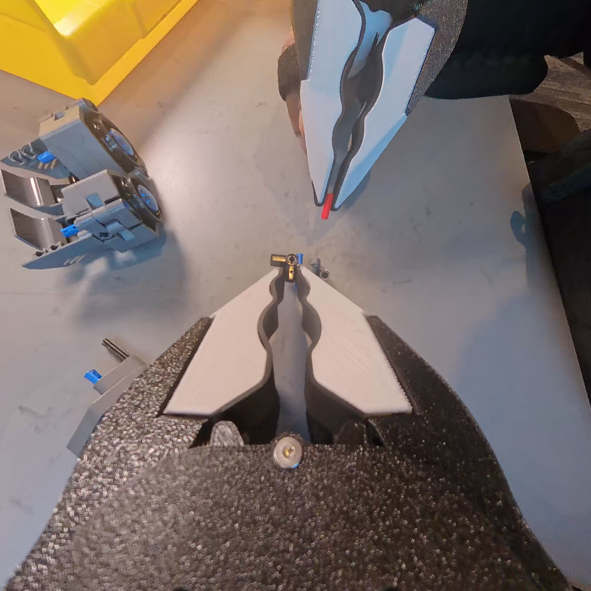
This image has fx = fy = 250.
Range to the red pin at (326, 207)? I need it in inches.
6.2
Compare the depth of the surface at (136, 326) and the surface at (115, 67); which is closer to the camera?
surface at (136, 326)
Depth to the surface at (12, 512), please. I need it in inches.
4.7
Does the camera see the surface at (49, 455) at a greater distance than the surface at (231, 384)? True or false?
true
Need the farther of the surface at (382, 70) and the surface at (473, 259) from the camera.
surface at (473, 259)
